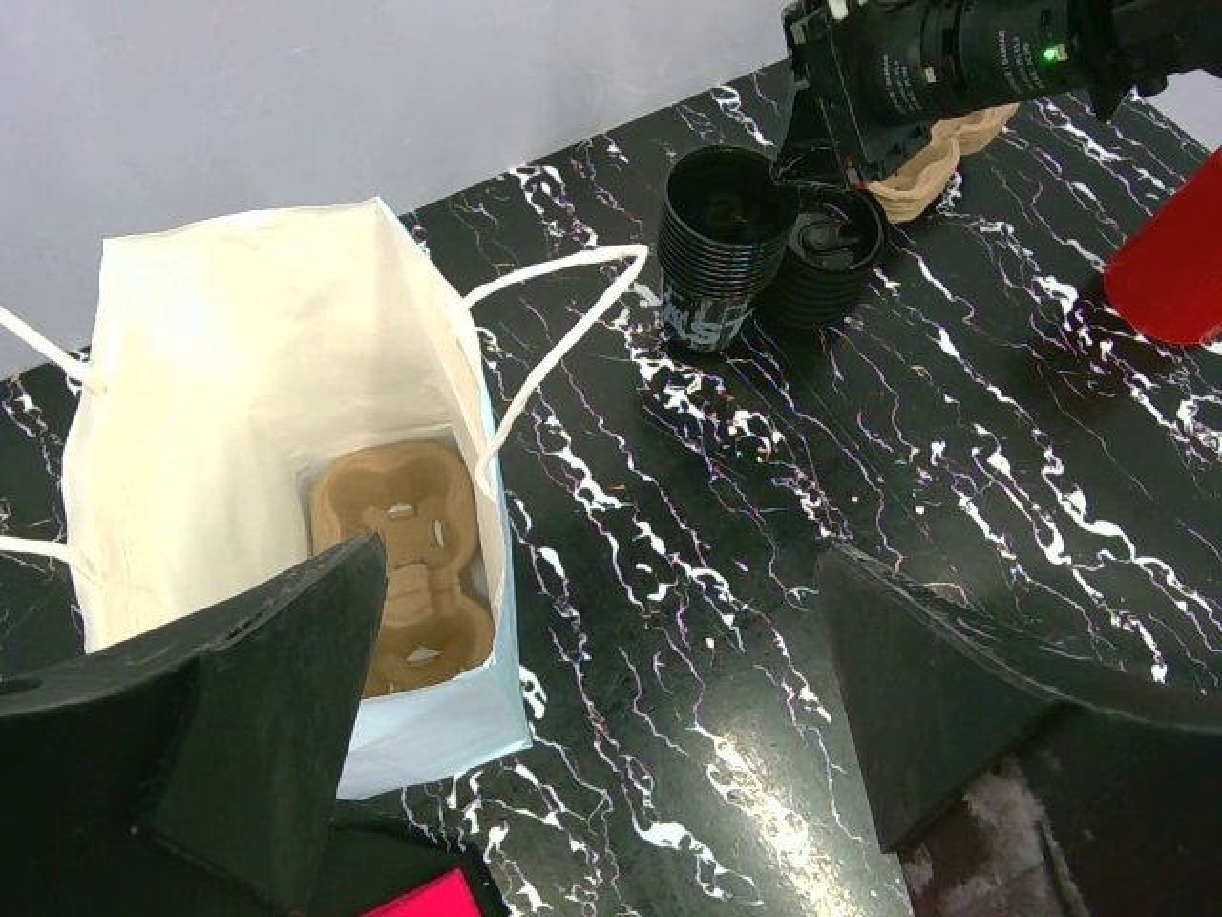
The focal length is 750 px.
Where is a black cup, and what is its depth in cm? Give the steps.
Pixel: (728, 220)
Opposite edges: (710, 350), (739, 150)
Apparent size = sqrt((739 - 710)**2 + (350 - 150)**2) = 202 px
True size ~ 14.7 cm
Depth = focal length * true size / apparent size = 750 * 14.7 / 202 = 54.6 cm
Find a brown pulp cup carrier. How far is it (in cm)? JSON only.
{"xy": [405, 491], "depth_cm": 52.2}
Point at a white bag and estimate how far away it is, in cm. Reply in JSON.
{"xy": [273, 342], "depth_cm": 37.4}
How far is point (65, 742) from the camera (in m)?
0.061
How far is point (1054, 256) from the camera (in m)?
0.660
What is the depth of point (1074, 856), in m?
0.070
